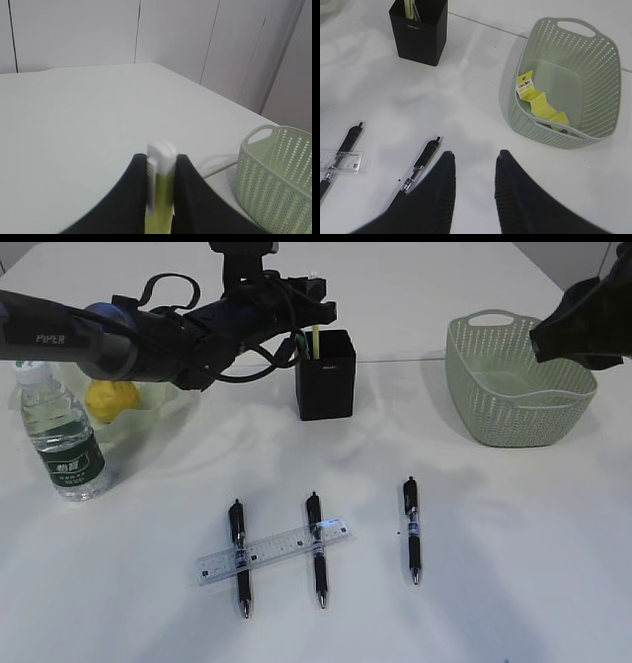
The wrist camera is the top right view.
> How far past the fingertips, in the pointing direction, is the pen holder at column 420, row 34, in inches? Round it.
12
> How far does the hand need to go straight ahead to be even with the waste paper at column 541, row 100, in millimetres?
291
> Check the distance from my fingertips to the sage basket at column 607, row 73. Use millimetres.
378
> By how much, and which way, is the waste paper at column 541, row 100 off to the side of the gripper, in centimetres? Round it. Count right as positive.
13
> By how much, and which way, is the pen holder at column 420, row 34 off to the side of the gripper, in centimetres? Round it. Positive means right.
-8
